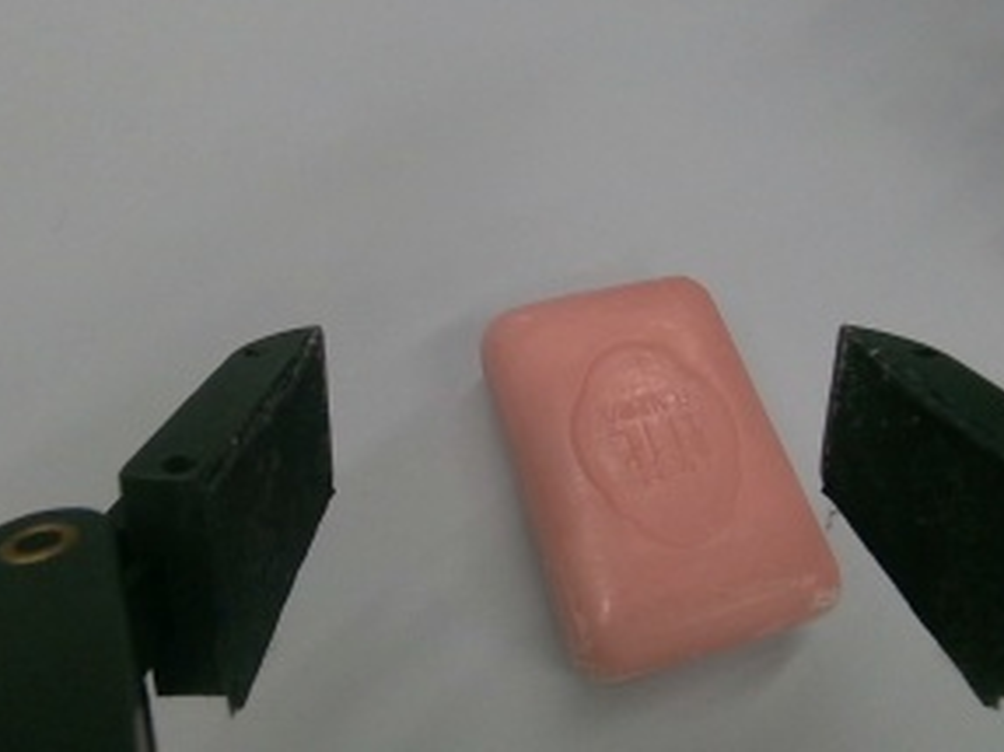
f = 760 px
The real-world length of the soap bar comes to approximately 73 mm.
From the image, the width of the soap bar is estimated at 51 mm.
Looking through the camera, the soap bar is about 137 mm away.
